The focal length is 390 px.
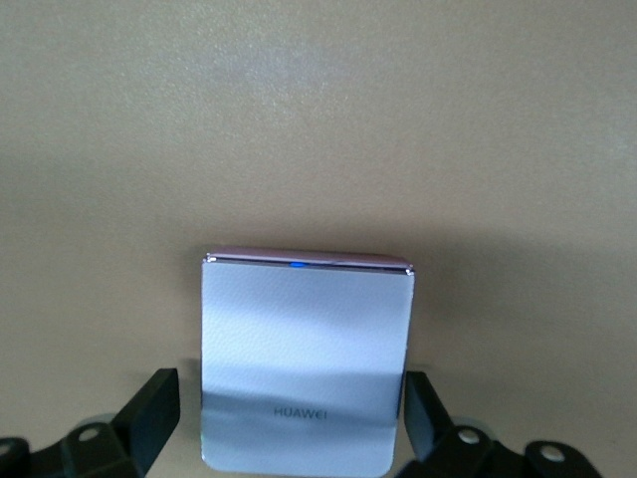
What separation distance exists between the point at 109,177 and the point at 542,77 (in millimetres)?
159

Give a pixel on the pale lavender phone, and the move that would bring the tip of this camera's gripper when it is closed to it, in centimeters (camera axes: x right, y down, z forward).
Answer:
(307, 369), offset (0.6, -1.4, -2.9)

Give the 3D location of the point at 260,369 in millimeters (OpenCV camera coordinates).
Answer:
(-21, 46, 135)

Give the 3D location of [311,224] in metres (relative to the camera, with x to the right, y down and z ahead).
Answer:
(-0.004, -0.006, 0.143)

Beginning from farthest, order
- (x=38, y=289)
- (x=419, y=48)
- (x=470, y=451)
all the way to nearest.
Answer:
1. (x=38, y=289)
2. (x=419, y=48)
3. (x=470, y=451)

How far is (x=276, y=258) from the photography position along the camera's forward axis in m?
0.132

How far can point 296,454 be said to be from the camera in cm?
14.1

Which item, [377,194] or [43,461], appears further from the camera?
[377,194]

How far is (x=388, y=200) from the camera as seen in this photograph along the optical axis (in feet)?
0.461

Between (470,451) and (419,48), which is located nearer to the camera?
(470,451)

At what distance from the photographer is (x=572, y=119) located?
0.133m

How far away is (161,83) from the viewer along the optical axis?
135 millimetres

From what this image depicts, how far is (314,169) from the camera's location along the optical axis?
139 mm

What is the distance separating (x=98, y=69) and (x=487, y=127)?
13.9cm

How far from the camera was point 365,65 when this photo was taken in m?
0.132

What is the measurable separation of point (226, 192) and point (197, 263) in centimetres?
3.0

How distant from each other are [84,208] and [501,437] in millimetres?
190

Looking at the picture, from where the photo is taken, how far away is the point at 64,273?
15.0 cm
